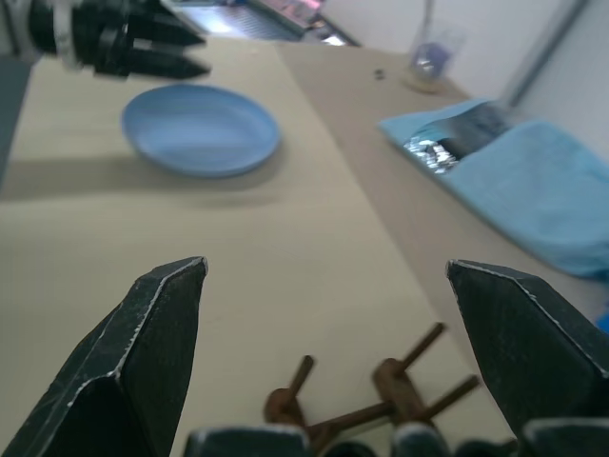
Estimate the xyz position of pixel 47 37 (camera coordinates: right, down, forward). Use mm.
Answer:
(-221, -168, 322)

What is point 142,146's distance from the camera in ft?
1.434

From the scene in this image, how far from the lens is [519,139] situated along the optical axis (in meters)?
0.557

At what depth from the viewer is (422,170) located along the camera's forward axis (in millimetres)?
569

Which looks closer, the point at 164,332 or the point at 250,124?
the point at 164,332

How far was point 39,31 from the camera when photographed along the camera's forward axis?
318 mm

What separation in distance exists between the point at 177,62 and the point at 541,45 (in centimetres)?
80.7

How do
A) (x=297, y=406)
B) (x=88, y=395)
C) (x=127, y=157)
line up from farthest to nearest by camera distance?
(x=127, y=157), (x=297, y=406), (x=88, y=395)

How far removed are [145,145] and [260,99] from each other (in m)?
0.230

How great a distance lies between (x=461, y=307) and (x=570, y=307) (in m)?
0.029

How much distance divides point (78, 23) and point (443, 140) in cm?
47.3

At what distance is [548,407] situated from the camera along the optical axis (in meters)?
0.066

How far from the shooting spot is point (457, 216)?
1.663ft

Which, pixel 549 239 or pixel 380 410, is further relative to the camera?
pixel 549 239

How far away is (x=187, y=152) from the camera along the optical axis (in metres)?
0.451

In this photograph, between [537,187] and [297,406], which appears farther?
[537,187]

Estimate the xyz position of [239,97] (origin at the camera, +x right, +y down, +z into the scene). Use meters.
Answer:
(-0.087, -0.190, 0.537)

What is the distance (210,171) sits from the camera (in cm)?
43.0

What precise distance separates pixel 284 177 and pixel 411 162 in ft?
0.736

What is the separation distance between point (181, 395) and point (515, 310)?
71 mm

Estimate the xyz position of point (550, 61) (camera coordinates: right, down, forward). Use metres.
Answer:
(0.546, -0.366, 0.803)

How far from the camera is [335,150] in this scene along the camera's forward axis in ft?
1.806

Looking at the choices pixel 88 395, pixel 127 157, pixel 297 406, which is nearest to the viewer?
pixel 88 395
